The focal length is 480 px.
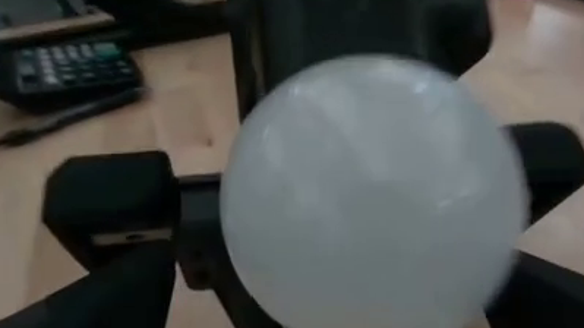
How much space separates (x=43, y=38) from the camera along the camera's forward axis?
0.553m

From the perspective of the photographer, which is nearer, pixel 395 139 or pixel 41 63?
pixel 395 139

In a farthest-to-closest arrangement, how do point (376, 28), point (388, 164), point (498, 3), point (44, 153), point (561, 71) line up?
1. point (498, 3)
2. point (561, 71)
3. point (44, 153)
4. point (376, 28)
5. point (388, 164)

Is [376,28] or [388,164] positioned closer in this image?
[388,164]

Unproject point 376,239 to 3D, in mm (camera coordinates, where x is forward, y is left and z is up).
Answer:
(70, -12, -11)

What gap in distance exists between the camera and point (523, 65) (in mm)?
443

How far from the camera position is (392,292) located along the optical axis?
0.236ft

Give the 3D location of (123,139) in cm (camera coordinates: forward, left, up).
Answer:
(38.5, 13.8, 2.0)

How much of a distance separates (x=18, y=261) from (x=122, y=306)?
244 mm

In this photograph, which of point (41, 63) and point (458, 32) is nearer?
point (458, 32)

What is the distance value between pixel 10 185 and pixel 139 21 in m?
0.275

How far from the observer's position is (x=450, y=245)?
7.1 cm

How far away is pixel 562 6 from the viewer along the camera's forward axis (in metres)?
0.561

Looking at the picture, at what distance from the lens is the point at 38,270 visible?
0.271 meters

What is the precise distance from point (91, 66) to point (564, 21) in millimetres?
497

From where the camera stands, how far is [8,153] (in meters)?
0.378

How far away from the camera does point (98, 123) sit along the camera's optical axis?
1.341 feet

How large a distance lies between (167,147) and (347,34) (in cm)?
26.4

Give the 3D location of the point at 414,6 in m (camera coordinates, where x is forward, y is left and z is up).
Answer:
(0.138, -0.035, 0.045)

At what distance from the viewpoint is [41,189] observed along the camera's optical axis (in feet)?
1.100

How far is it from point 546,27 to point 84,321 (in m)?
0.565

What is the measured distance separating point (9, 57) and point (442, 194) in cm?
51.2

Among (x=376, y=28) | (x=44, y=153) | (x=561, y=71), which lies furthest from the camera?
(x=561, y=71)
